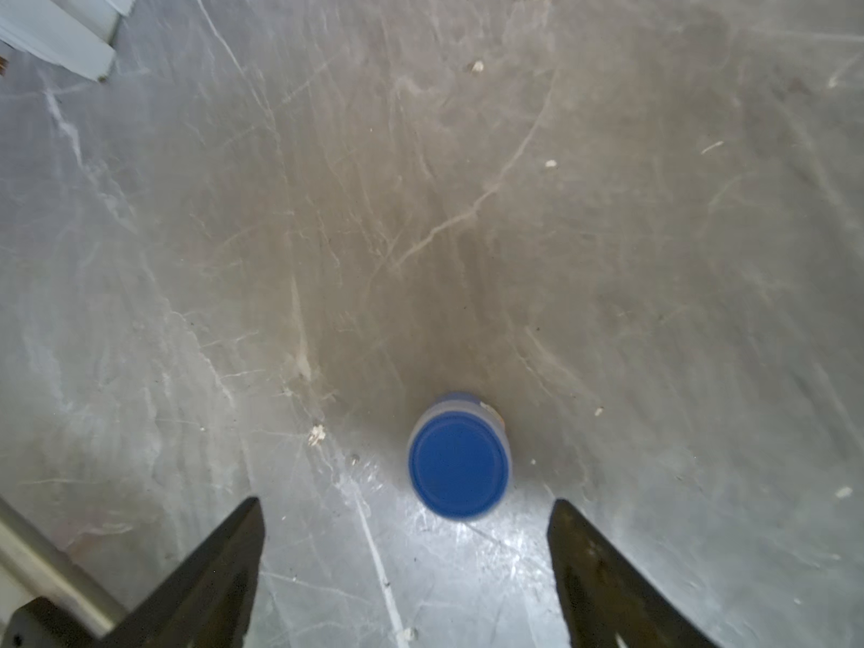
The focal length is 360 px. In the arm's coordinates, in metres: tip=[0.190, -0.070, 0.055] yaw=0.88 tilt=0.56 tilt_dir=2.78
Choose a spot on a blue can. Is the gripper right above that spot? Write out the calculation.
Blue can: at (459, 455)
Spot straight below the gripper: (413, 485)
Gap right in the picture ≈ 0.015 m
Gap up in the picture ≈ 0.011 m
Picture right, in the arm's axes = (cos(yaw), sin(yaw)) = (cos(0.88), sin(0.88)) = (0.637, 0.771)
Picture up, in the arm's axes = (-sin(yaw), cos(yaw)) = (-0.771, 0.637)
Move = gap right * picture right + gap up * picture up = 0.015 * (0.637, 0.771) + 0.011 * (-0.771, 0.637) = (0.001, 0.019) m
Goal = tip + move = (0.190, -0.070) + (0.001, 0.019) = (0.191, -0.051) m
Length of the move = sqrt(0.001^2 + 0.019^2) = 0.019 m
Lined up (within 0.02 m)? 0.019 < 0.02, so yes
